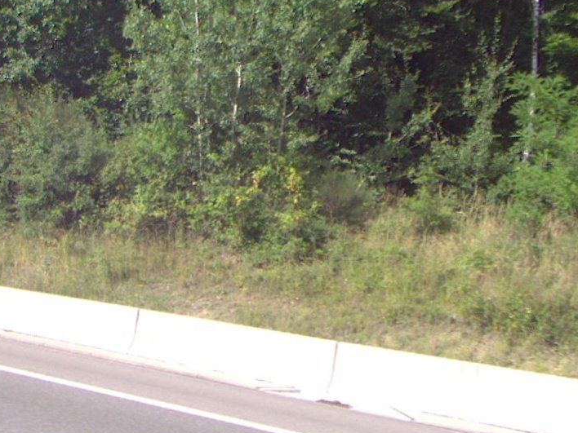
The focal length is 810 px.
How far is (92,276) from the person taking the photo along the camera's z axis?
19.2 metres

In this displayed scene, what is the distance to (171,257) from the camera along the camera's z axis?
19512mm

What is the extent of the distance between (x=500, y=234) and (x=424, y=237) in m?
1.53

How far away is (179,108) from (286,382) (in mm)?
8679

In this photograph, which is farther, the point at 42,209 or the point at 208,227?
the point at 42,209

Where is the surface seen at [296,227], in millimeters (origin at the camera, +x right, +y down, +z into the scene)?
(133, 257, 18681)

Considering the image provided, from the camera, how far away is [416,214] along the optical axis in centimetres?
1864

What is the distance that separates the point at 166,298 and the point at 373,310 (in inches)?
180

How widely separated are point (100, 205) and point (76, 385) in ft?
37.7

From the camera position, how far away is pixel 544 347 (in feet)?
50.8

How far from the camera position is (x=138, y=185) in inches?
823

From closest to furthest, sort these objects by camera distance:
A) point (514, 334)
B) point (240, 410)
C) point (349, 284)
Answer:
point (240, 410), point (514, 334), point (349, 284)

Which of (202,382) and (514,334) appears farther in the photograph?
(514,334)

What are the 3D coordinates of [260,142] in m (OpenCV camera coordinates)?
(-0.74, -1.74, 20.09)

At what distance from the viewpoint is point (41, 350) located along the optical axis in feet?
42.2

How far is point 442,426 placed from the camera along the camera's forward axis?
11.0 m

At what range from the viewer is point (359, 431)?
957 centimetres

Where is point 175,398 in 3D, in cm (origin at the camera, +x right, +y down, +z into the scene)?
(-141, 218, 989)

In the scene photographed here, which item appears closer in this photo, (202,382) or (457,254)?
(202,382)

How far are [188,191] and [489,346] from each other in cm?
787

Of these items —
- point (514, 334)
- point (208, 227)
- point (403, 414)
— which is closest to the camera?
point (403, 414)

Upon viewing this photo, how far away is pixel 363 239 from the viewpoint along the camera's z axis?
19.0 meters

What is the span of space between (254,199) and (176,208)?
2.04 meters
